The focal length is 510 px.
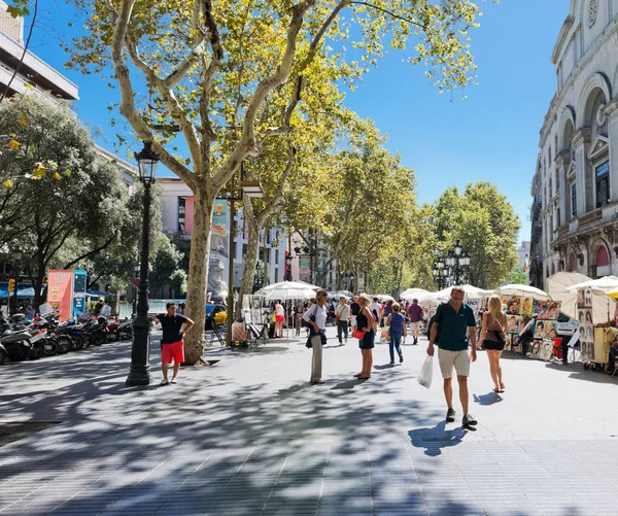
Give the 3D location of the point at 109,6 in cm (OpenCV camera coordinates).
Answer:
(-402, -507, 1020)

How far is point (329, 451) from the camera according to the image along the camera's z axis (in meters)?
5.05

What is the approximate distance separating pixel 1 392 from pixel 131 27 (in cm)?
792

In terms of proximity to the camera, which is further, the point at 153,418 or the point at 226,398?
the point at 226,398

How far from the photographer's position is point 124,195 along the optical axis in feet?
79.4

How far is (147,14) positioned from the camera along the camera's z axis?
38.8 ft

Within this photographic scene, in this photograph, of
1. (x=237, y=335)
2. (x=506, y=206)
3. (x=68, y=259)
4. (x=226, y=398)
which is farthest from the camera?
(x=506, y=206)

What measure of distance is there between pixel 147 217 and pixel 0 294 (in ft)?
92.3

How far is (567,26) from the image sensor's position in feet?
110

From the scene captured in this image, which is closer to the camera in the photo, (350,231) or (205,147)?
(205,147)

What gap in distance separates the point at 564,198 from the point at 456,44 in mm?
26046

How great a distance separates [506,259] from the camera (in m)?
51.3

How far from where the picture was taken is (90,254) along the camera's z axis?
24.5 meters

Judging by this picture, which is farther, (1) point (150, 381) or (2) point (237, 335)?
(2) point (237, 335)

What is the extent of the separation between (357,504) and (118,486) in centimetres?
200

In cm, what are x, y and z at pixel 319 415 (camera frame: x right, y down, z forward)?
(14, 208, 665)

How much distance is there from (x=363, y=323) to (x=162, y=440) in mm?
4899

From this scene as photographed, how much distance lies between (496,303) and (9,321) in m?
14.8

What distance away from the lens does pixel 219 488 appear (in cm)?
411

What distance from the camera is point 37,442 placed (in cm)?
561

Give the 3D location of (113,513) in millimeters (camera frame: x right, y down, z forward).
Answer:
(-1412, 1848, 3654)

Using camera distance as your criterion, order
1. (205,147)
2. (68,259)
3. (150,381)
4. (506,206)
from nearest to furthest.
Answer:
(150,381) < (205,147) < (68,259) < (506,206)

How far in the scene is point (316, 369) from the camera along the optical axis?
9375mm
